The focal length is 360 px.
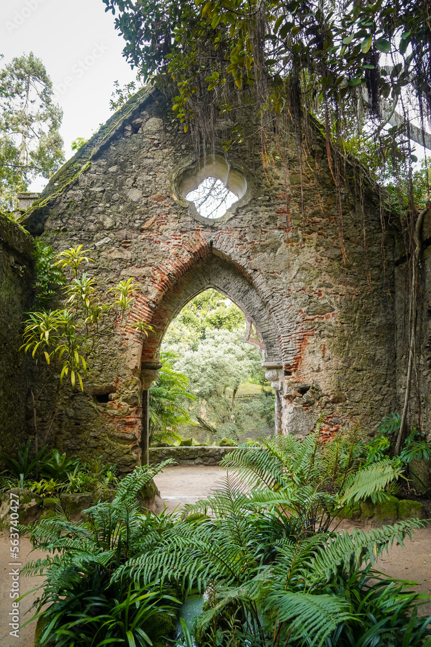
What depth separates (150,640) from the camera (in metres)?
1.97

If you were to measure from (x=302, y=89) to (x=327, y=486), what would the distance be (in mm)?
4323

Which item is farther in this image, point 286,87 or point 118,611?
point 286,87

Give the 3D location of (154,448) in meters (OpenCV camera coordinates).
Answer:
(-1.29, 2.63, 7.66)

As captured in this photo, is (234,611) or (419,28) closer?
(234,611)

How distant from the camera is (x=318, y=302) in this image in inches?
188

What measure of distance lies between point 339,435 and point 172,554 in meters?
2.99

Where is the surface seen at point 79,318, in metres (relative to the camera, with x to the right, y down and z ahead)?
(-1.72, -0.06, 4.59)

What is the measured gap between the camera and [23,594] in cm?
247

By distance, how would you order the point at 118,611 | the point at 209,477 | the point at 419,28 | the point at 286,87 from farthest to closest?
the point at 209,477 > the point at 286,87 > the point at 419,28 > the point at 118,611

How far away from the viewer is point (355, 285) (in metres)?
4.86

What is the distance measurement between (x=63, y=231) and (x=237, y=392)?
7.57m

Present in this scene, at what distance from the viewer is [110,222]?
15.9 ft

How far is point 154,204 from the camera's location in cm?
490

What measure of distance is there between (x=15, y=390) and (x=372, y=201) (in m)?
5.13

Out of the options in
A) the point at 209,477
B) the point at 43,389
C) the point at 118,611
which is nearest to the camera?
the point at 118,611

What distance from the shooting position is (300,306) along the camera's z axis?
4770 mm

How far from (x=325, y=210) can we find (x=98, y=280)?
3191mm

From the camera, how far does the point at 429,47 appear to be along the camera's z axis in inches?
107

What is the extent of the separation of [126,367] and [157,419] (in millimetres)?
3403

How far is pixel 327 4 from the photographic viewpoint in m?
2.94

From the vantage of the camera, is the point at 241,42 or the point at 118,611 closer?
the point at 118,611

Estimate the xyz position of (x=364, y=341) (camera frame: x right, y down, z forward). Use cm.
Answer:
(195, 23, 477)
